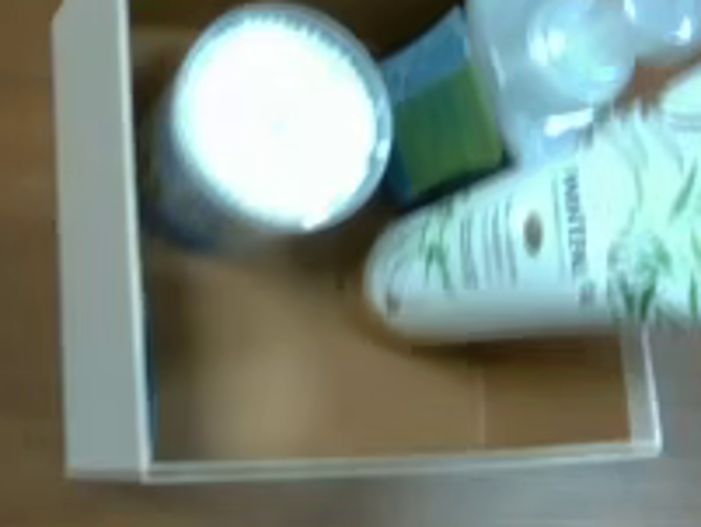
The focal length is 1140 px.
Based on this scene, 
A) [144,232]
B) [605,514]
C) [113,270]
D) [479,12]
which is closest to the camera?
[113,270]

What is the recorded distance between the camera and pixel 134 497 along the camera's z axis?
43.1 centimetres

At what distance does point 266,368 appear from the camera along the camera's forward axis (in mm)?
463

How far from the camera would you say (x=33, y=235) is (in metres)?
0.431

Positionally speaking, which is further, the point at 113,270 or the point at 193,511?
the point at 193,511

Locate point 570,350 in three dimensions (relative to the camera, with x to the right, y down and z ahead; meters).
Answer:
(0.079, 0.032, 0.448)

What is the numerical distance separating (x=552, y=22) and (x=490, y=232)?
7.4 cm

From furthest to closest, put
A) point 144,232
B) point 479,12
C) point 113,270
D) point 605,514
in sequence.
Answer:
point 605,514 → point 144,232 → point 479,12 → point 113,270

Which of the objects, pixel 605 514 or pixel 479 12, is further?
pixel 605 514

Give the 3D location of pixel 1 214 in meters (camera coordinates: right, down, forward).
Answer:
(-0.136, -0.019, 0.427)

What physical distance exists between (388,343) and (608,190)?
0.156 metres

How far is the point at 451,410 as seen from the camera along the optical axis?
49.5 cm

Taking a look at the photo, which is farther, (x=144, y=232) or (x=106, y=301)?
(x=144, y=232)

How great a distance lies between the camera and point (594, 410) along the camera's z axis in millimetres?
432

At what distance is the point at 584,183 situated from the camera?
1.159ft

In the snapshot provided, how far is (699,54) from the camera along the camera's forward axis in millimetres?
596

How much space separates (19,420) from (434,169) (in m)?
0.188

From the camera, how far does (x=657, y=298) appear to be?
0.337m

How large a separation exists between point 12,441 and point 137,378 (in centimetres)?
11.0

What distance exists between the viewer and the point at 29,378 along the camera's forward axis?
1.379ft

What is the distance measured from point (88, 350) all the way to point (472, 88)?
0.167 m

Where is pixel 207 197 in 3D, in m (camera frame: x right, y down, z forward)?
(-0.050, -0.023, 0.387)
